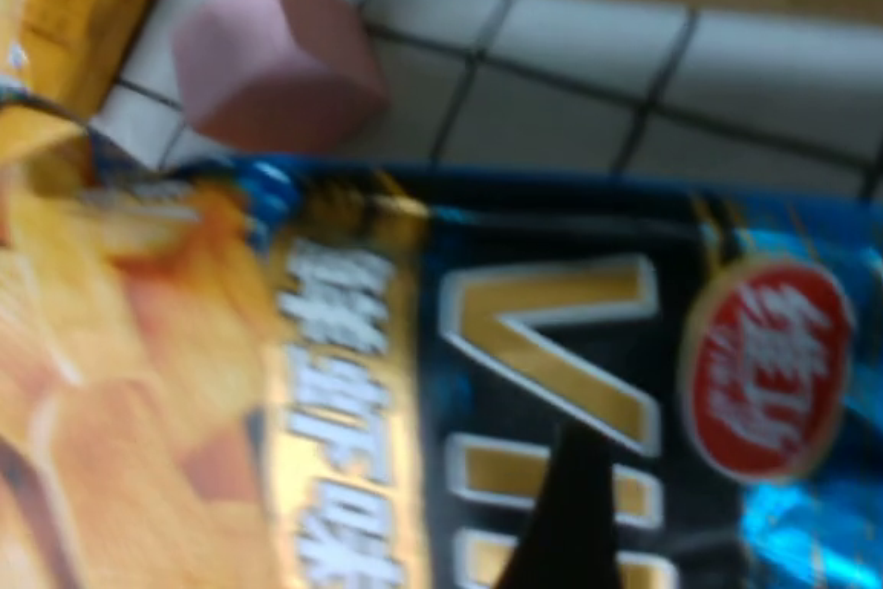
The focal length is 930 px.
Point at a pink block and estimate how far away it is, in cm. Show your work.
Pixel: (277, 55)
Endpoints: (202, 5), (349, 135)
Size in the image = √((349 − 202)² + (135 − 5)²) = 196 px
Physical size ≈ 4.7 cm
Depth = focal length × physical size ÷ size in the image = 930 × 4.7 ÷ 196 = 22.3 cm
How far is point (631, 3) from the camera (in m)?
0.207
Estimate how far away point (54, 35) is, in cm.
29.1
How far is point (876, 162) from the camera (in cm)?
17.0
